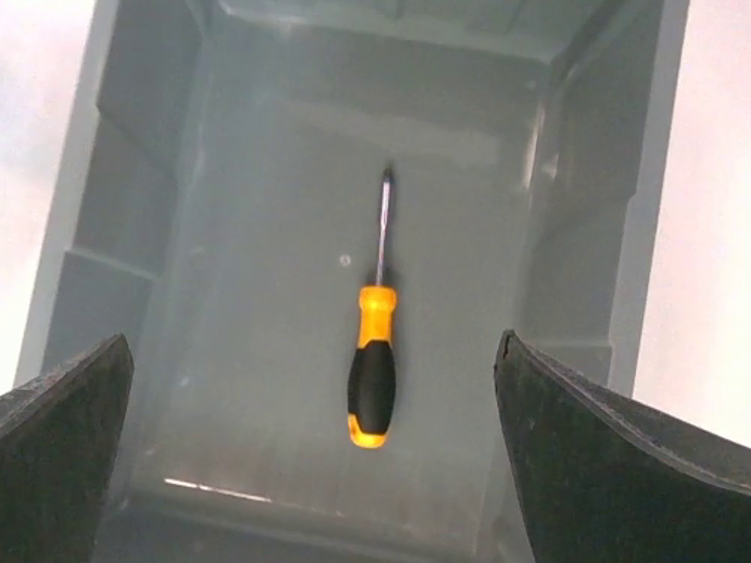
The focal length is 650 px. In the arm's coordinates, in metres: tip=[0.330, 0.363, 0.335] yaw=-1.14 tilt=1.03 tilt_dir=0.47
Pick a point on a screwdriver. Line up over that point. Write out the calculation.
Screwdriver: at (371, 380)
Going straight down, the gripper lands at: (341, 360)
Error right in the picture ≈ 0.020 m
Error up in the picture ≈ -0.014 m
Picture right, in the arm's axes = (cos(yaw), sin(yaw)) = (cos(-1.14), sin(-1.14)) = (0.418, -0.909)
Picture up, in the arm's axes = (-sin(yaw), cos(yaw)) = (0.909, 0.418)
Move = error right × picture right + error up × picture up = 0.020 × (0.418, -0.909) + (-0.014) × (0.909, 0.418) = (-0.004, -0.024) m
Goal = tip + move = (0.330, 0.363) + (-0.004, -0.024) = (0.326, 0.339) m
Distance to move = √((-0.004)² + (-0.024)²) = 0.024 m
Lined up before moving (within 0.02 m)? 0.024 ≥ 0.02, so no
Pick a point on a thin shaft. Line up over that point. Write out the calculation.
Thin shaft: at (388, 178)
Going straight down, the gripper lands at: (341, 360)
Error right in the picture ≈ 0.036 m
Error up in the picture ≈ 0.131 m
Picture right, in the arm's axes = (cos(yaw), sin(yaw)) = (cos(-1.14), sin(-1.14)) = (0.418, -0.909)
Picture up, in the arm's axes = (-sin(yaw), cos(yaw)) = (0.909, 0.418)
Move = error right × picture right + error up × picture up = 0.036 × (0.418, -0.909) + 0.131 × (0.909, 0.418) = (0.134, 0.022) m
Goal = tip + move = (0.330, 0.363) + (0.134, 0.022) = (0.464, 0.385) m
Distance to move = √(0.134² + 0.022²) = 0.136 m
Lined up before moving (within 0.02 m)? 0.136 ≥ 0.02, so no
